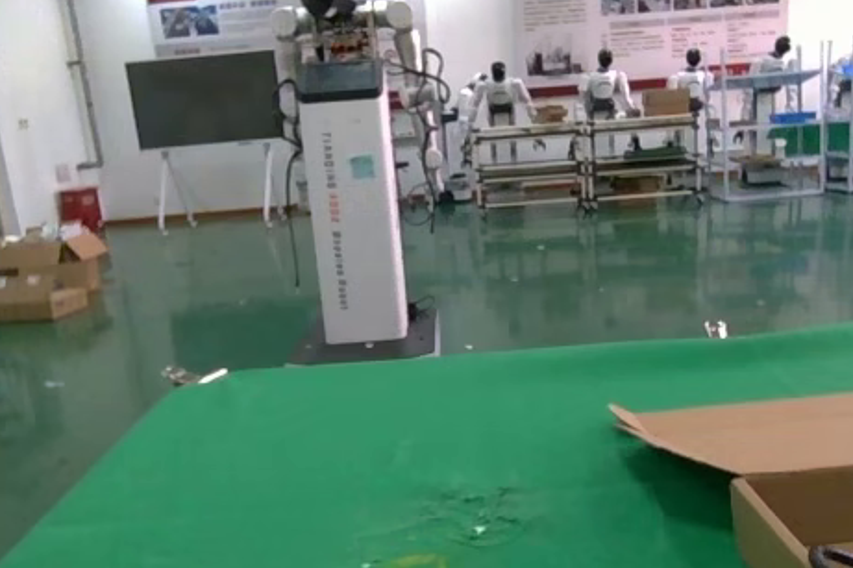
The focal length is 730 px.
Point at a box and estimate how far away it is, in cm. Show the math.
Pixel: (661, 104)
Endpoints: (642, 102), (691, 102)
Apparent size = 691 - 642 = 49 px
True size ≈ 38.6 cm
Depth = focal length × true size / apparent size = 730 × 38.6 / 49 = 575.1 cm
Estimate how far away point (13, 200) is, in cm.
622.2
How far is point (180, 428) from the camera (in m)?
0.783
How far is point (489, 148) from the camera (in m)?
6.151
